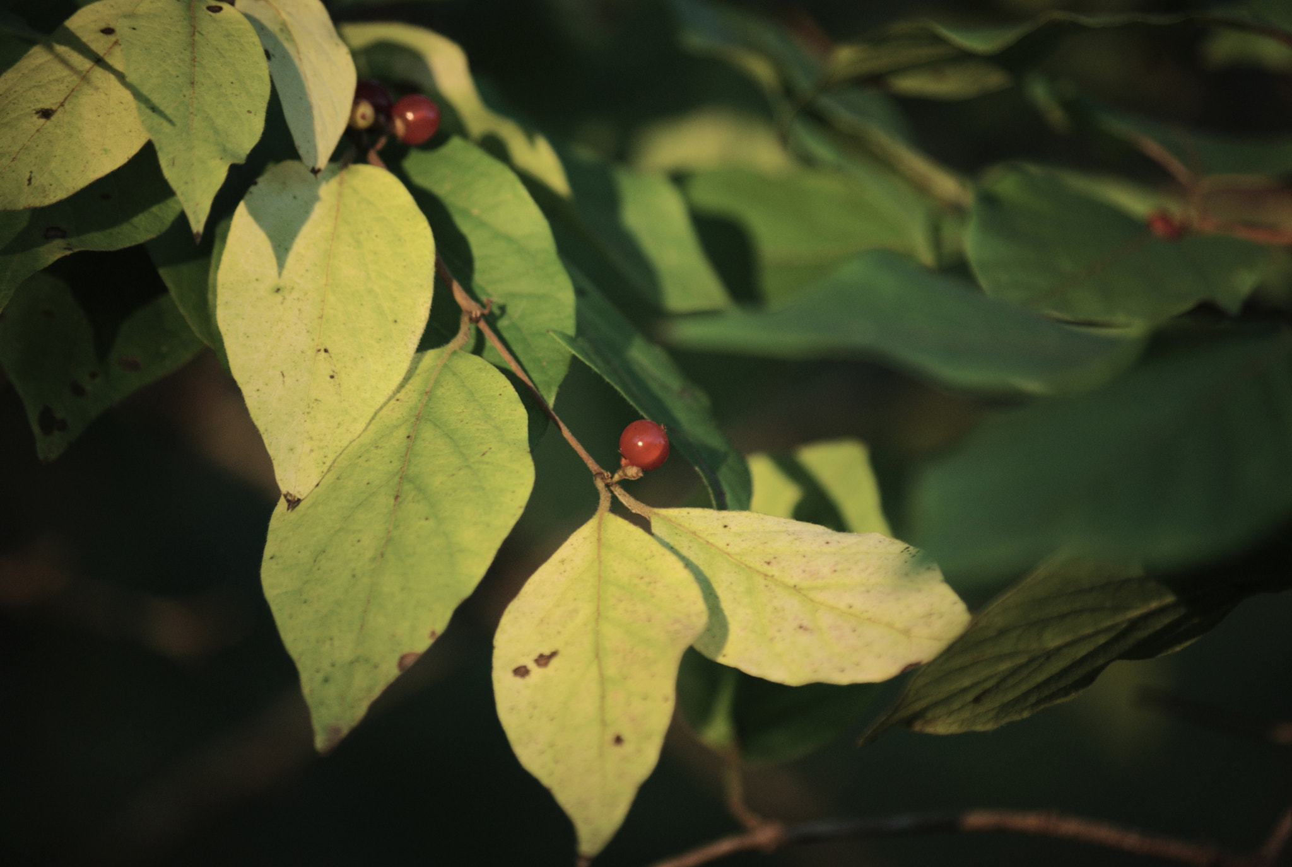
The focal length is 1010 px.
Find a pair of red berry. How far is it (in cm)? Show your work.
Pixel: (394, 114)
Endpoints: (354, 101), (438, 125)
Apparent span = √((438 - 354)² + (125 - 101)²) = 87 px
Physical span ≈ 1.2 cm
Distance from the camera = focal length × physical span / apparent span = 1010 × 1.2 / 87 = 13.9 cm
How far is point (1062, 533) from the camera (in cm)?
10.2
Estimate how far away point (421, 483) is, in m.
0.113
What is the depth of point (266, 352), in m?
0.113
